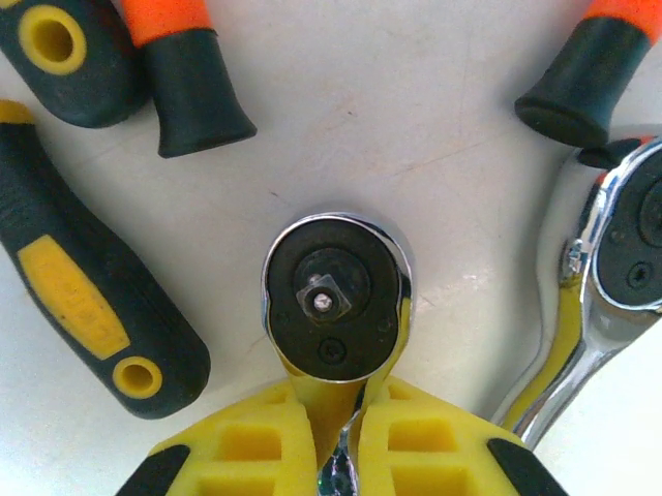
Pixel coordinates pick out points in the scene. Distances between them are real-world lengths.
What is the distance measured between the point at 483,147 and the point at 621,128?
28 mm

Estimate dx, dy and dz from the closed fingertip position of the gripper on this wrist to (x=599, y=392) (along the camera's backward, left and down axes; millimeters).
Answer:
(-6, -65, 1)

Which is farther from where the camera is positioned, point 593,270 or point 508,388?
point 508,388

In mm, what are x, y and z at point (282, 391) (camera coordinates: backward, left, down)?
(-83, 10, 29)

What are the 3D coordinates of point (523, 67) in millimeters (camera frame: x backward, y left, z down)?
(-73, -35, -33)

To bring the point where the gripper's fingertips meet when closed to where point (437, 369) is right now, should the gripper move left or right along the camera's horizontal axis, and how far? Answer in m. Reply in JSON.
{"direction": "right", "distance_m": 0.023}

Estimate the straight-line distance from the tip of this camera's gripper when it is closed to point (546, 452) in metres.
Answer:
0.06

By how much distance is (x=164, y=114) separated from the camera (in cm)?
6.3

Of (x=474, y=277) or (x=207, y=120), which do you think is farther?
(x=474, y=277)

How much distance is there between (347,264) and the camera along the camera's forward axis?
70mm

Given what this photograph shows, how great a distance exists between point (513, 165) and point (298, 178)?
0.137 ft

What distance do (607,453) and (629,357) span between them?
0.099 feet

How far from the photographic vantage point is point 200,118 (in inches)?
2.46

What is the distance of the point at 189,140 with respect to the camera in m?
0.06

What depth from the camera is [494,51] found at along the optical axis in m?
0.07

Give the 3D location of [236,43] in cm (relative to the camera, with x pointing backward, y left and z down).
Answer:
(-6.8, 1.6, -3.4)

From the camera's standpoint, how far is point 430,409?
73mm

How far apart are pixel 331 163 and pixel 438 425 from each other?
0.165 ft

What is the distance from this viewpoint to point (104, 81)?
0.191 feet

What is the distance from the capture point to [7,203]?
0.208 ft

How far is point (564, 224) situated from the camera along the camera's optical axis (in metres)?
0.07

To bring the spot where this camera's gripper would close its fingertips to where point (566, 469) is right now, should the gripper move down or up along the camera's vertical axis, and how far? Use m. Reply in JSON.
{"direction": "down", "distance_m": 0.025}

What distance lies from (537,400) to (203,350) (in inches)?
2.74

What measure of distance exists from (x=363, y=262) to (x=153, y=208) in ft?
0.13

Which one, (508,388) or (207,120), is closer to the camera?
(207,120)
